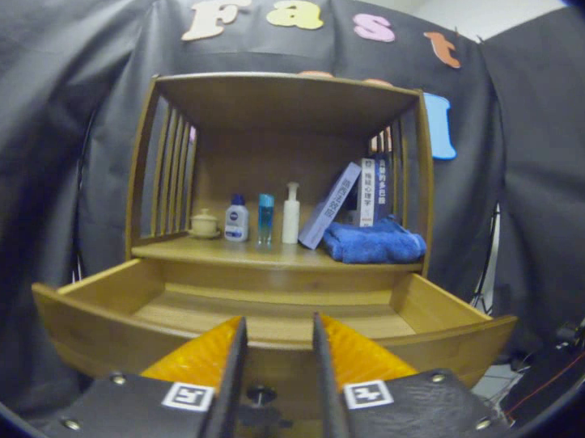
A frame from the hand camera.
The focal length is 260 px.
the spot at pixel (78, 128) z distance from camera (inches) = 22.9
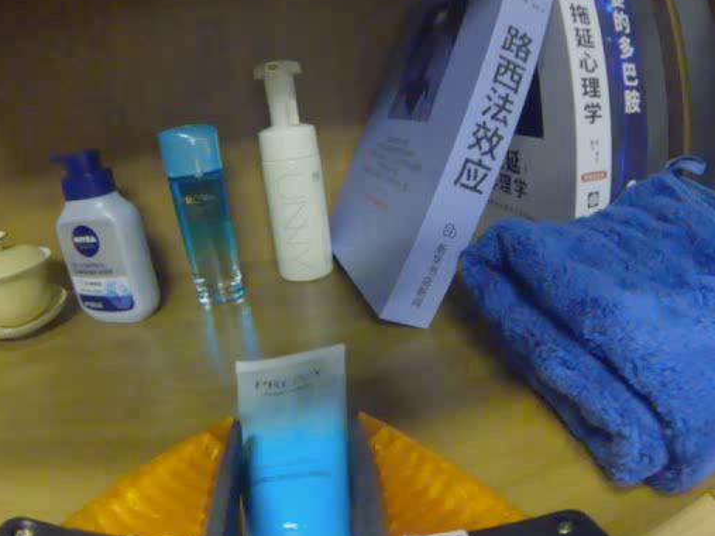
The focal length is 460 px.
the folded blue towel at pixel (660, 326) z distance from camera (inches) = 5.6
